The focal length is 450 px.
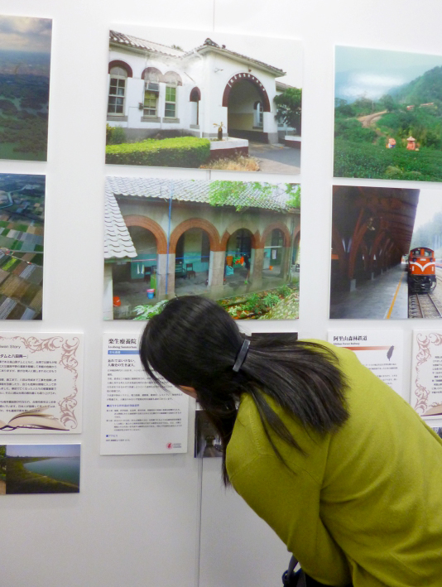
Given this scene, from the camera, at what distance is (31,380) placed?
137 cm

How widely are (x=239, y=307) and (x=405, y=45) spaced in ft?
3.42

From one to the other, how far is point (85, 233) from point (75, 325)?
29 cm

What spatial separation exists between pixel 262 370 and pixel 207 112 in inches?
35.4

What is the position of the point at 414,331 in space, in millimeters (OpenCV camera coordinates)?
(666, 131, 1534)

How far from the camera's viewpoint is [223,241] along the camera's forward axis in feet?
4.66

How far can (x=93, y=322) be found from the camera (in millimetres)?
1381

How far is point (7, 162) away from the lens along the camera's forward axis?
4.39ft

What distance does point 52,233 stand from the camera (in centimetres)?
136

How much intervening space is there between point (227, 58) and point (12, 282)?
96 cm

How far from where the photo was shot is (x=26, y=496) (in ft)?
4.58

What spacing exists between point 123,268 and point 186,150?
0.42m

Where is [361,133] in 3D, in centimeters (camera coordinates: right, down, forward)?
(46, -53, 147)

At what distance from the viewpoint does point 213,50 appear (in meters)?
1.38

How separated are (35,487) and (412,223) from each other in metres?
1.50

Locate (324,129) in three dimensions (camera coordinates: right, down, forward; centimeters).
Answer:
(34, -53, 145)

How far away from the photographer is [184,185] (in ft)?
4.57

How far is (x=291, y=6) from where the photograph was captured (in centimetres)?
141
